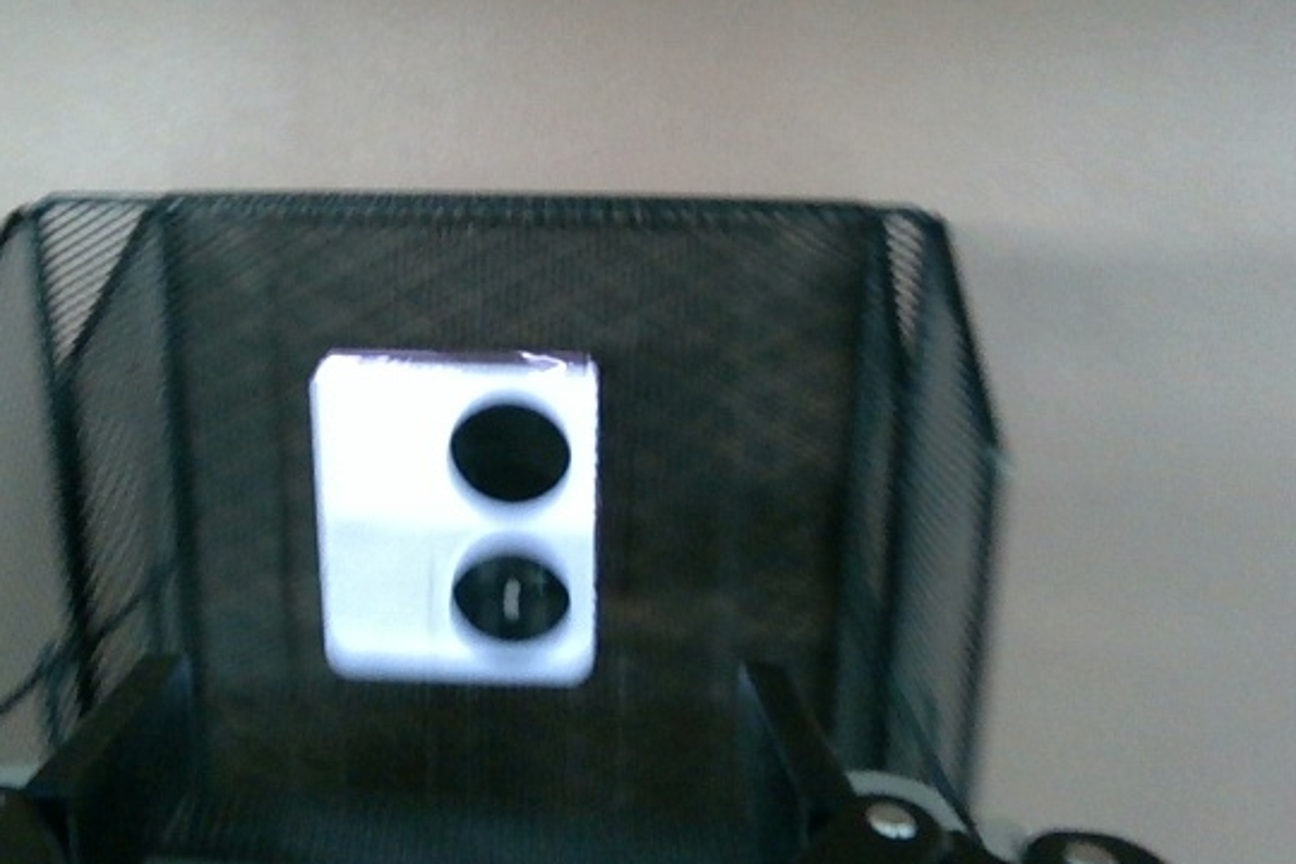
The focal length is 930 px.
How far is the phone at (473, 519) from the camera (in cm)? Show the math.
Physical size ≈ 9.3 cm
Opposite edges: (318, 519), (596, 519)
Apparent size = 596 - 318 = 278 px
Depth = focal length · physical size / apparent size = 930 · 9.3 / 278 = 31.1 cm
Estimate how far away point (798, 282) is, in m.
0.304
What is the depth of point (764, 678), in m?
0.138
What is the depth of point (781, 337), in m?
0.308
